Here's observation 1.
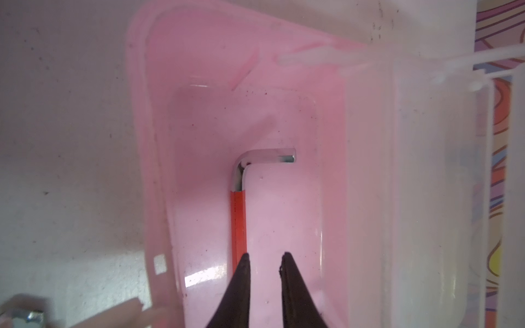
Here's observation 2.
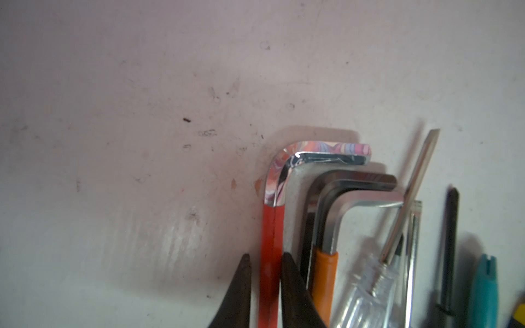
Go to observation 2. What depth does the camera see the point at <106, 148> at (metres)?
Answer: about 0.085 meters
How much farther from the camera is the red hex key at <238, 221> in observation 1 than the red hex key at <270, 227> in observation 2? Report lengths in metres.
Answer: 0.062 meters
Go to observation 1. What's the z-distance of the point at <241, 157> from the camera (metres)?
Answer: about 0.151 meters
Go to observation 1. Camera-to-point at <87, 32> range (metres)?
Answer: about 0.108 meters
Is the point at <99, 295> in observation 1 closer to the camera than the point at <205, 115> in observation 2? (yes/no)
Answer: no
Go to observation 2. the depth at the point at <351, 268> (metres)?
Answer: about 0.104 meters
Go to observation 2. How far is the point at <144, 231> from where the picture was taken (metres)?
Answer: about 0.091 meters
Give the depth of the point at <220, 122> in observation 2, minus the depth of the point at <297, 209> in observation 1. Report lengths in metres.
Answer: -0.091 meters
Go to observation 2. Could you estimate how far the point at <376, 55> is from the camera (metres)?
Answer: about 0.093 meters
